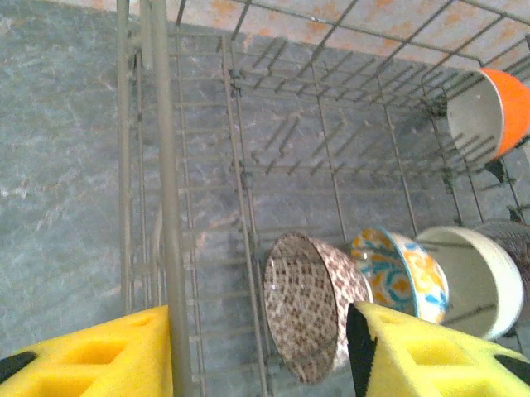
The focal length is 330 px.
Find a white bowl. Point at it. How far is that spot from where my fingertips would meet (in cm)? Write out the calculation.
Where the fingertips would meet: at (265, 319), depth: about 9.4 cm
White bowl: at (479, 269), depth: about 32.1 cm
Forward = object depth - fingertip depth = 32.1 - 9.4 = 22.7 cm
Right of the fingertips: about 21.6 cm
Down from the fingertips: about 3.5 cm
Straight-line distance = sqrt(forward^2 + right^2 + down^2) = sqrt(22.7^2 + 21.6^2 + 3.5^2) = 31.5 cm
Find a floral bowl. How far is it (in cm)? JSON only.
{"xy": [400, 280], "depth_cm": 33.6}
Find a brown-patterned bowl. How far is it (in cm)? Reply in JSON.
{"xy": [311, 280], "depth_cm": 31.9}
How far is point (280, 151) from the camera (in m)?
0.397
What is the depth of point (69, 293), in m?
0.275
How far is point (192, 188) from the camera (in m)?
0.345
